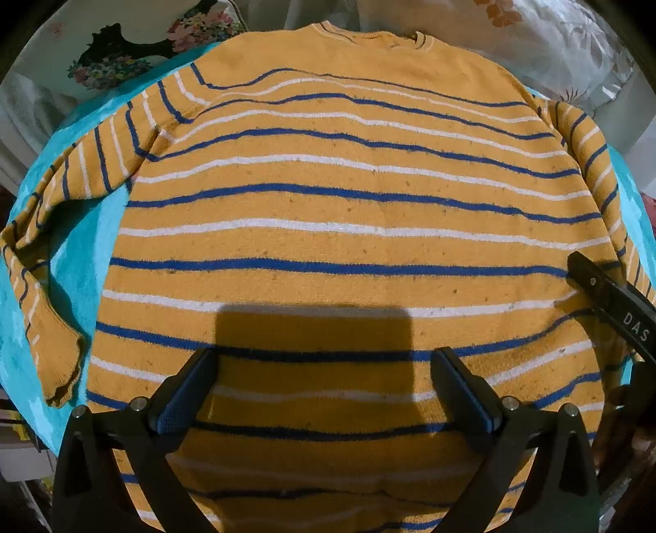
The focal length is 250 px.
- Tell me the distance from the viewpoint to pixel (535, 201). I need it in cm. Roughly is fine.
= 13
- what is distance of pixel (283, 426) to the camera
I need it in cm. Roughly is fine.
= 9
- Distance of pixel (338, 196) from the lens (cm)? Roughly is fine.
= 13
